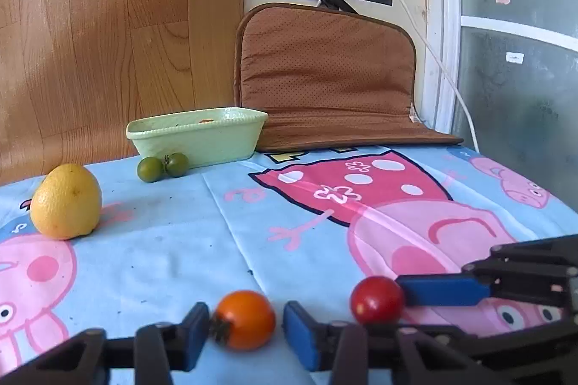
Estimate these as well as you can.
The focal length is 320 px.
Between the pale green basin and the large yellow citrus, the one that comes first in depth is the large yellow citrus.
The orange cherry tomato is approximately 2 cm in width.
Comparing the brown cushion and the orange cherry tomato, the more distant object is the brown cushion.
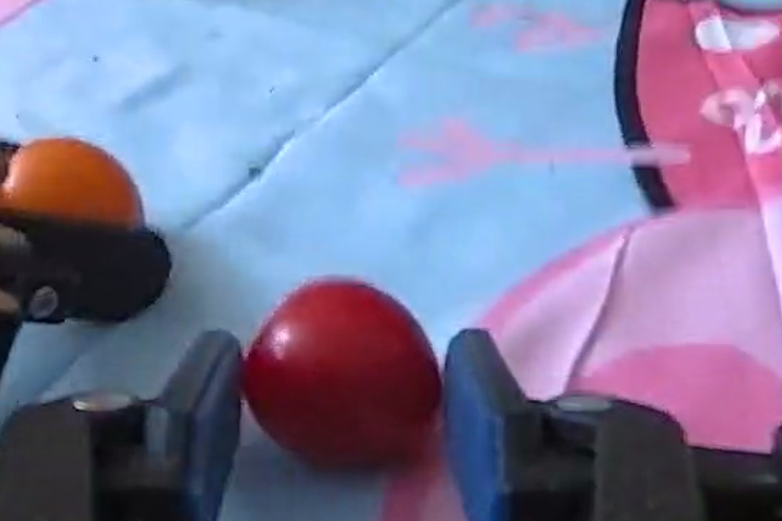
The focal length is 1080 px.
The red cherry tomato is approximately 3 cm in width.
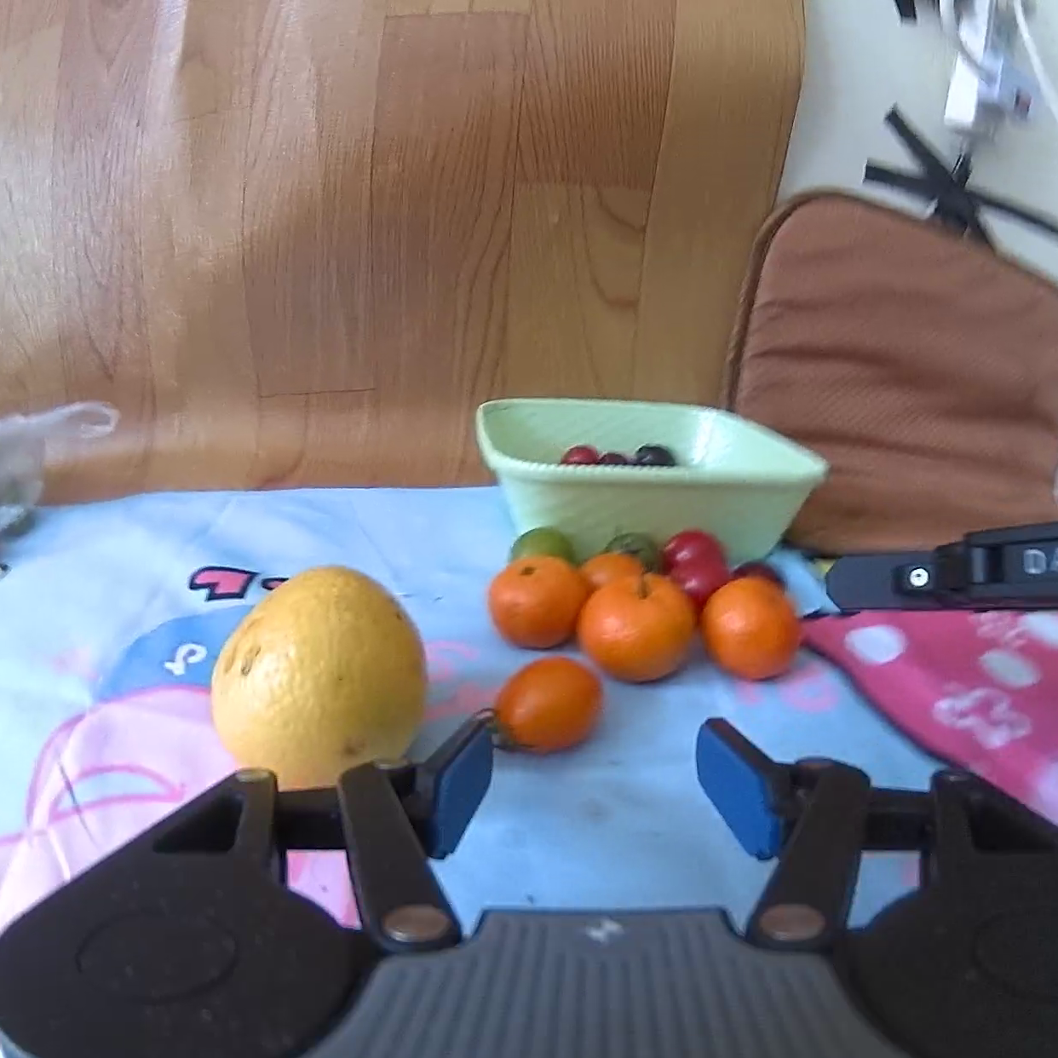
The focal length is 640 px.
The oval orange tomato is approximately 3 cm in width.
